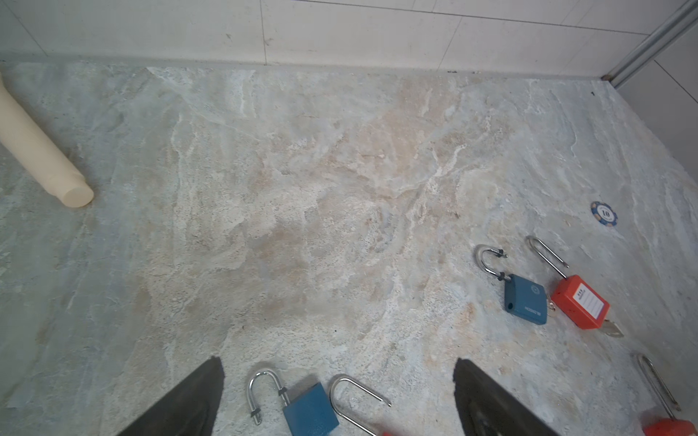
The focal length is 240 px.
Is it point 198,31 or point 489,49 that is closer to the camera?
point 198,31

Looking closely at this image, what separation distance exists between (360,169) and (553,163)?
33.9 centimetres

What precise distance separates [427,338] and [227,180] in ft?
0.940

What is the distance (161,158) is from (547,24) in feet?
2.251

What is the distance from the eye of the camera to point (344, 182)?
32.4cm

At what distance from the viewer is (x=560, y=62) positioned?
52.9 centimetres

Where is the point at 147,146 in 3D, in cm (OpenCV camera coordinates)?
(-23.4, -9.9, 30.1)

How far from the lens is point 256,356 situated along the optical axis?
229 mm

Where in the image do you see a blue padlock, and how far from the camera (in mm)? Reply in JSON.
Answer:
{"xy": [309, 411], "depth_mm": 206}

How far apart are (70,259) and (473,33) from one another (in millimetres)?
657

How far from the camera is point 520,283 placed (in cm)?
28.6

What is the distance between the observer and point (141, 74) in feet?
1.135

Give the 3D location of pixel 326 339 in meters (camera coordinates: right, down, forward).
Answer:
(-0.010, 0.101, 0.244)

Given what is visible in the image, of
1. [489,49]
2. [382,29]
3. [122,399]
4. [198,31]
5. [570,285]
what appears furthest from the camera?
[489,49]

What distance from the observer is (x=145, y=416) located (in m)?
0.064

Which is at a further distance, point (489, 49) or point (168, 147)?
point (489, 49)

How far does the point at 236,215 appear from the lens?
0.282 meters

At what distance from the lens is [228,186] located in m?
0.296
